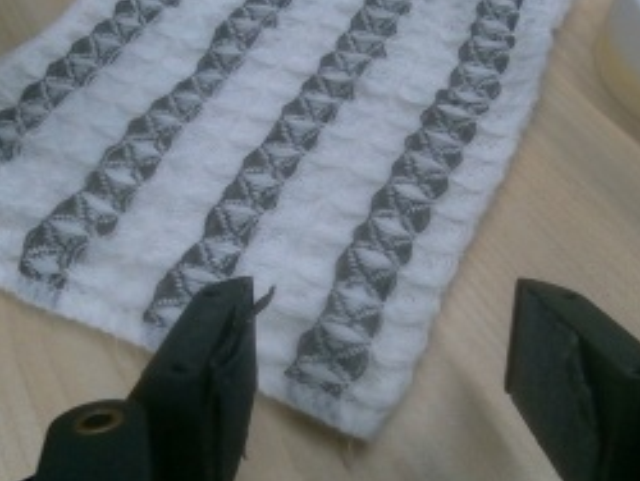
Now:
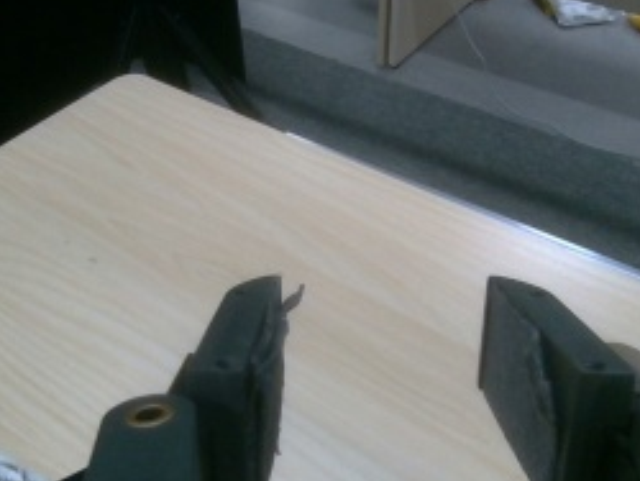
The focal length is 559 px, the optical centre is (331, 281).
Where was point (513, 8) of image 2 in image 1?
out of view
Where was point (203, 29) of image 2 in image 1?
out of view
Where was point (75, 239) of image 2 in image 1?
out of view
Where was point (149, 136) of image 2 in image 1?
out of view
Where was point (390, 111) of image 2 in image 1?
out of view
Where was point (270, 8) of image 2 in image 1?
out of view
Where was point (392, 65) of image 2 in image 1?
out of view
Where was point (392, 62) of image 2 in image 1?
out of view
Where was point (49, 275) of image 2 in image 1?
out of view
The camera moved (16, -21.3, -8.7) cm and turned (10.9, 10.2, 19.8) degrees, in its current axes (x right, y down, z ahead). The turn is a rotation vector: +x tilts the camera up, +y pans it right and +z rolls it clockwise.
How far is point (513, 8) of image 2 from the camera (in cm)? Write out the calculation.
Same point in image 1: out of view, so can't triangulate
Estimated depth ≈ 191.8 cm
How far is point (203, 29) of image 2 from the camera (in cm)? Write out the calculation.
Same point in image 1: out of view, so can't triangulate
Estimated depth ≈ 139.5 cm
